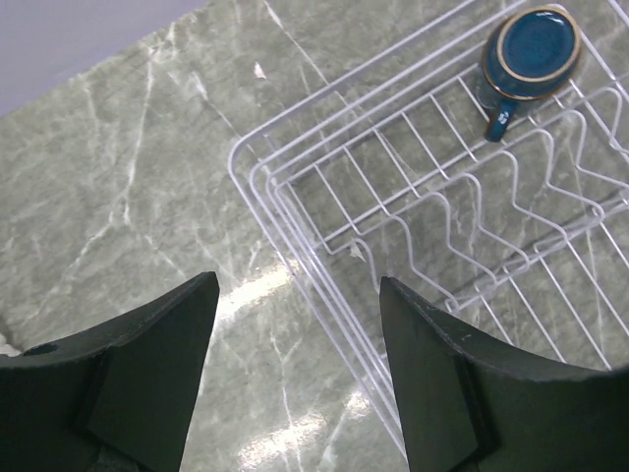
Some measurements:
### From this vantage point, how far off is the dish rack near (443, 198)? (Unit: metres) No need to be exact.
0.36

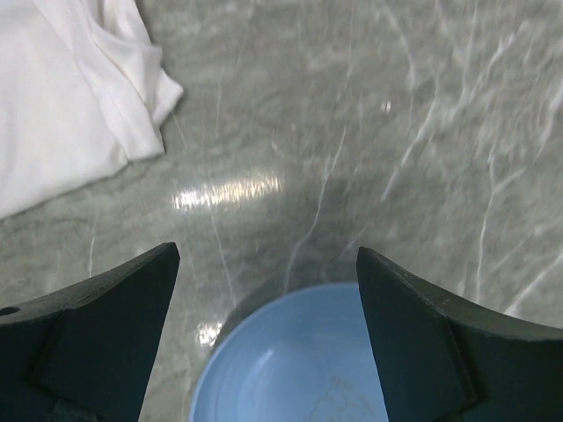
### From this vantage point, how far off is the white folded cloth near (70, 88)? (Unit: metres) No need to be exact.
0.23

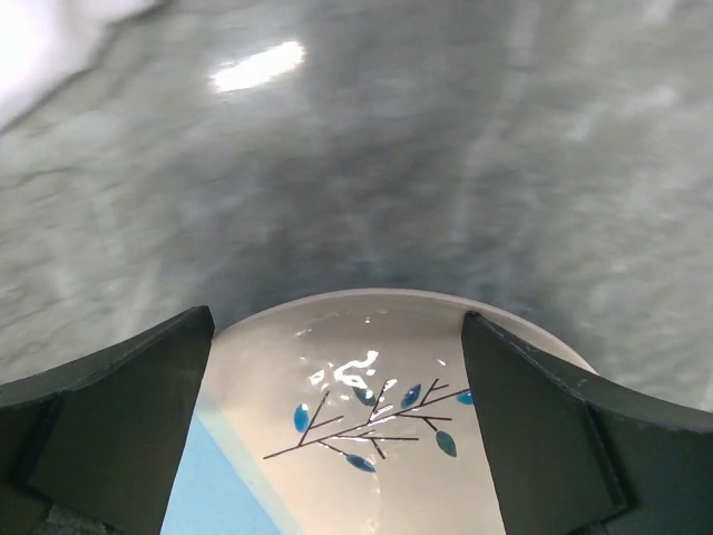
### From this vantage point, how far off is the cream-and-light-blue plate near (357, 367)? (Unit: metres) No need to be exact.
0.17

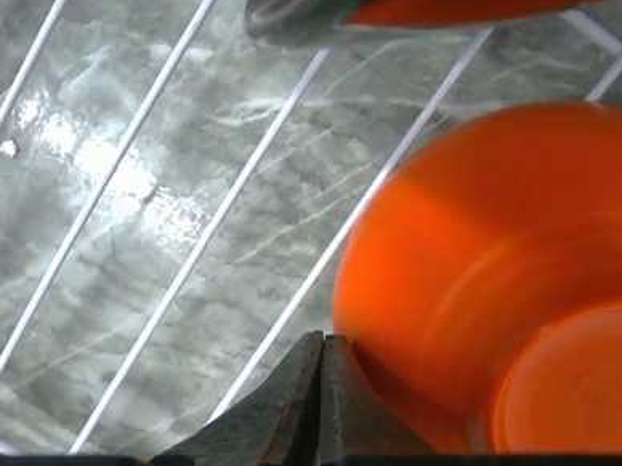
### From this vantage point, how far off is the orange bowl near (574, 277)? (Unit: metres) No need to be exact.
0.11

